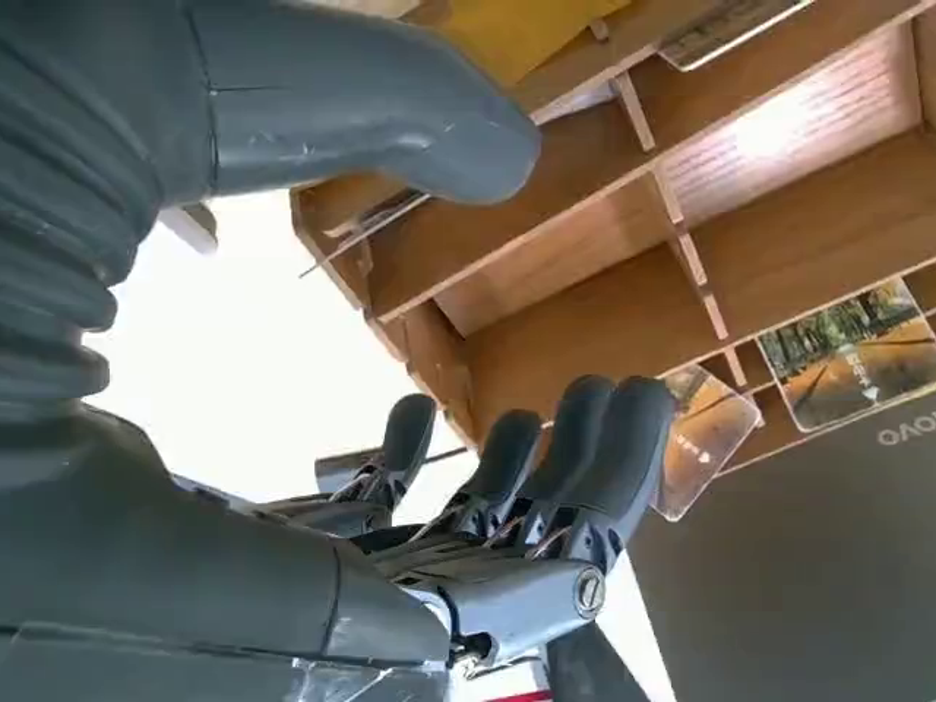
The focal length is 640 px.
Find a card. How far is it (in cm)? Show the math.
Location: (851, 357)
Endpoints: (780, 388), (929, 324)
Apparent size = √((929 − 780)² + (388 − 324)²) = 162 px
Real size ≈ 5.4 cm
Distance from the camera = focal length × real size / apparent size = 640 × 5.4 / 162 = 21.3 cm
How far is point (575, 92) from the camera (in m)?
0.17
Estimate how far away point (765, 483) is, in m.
0.34
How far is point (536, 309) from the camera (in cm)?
26.2
